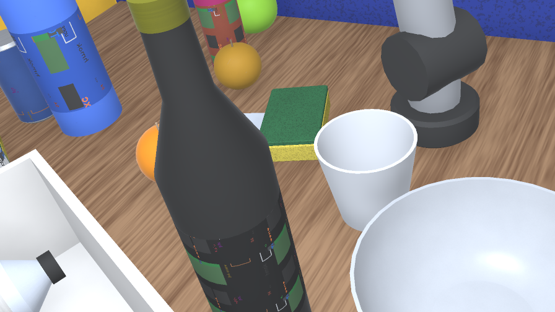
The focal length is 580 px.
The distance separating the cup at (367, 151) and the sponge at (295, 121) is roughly 4.5 inches.
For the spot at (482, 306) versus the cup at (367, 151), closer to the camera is the spot at (482, 306).
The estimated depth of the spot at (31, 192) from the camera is 21.7 inches.
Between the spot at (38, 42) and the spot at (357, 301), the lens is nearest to the spot at (357, 301).
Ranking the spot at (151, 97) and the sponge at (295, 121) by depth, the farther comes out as the spot at (151, 97).
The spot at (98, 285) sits 21.8 inches from the camera.
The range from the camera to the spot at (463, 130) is 23.8 inches.
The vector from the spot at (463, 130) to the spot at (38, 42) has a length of 19.6 inches.
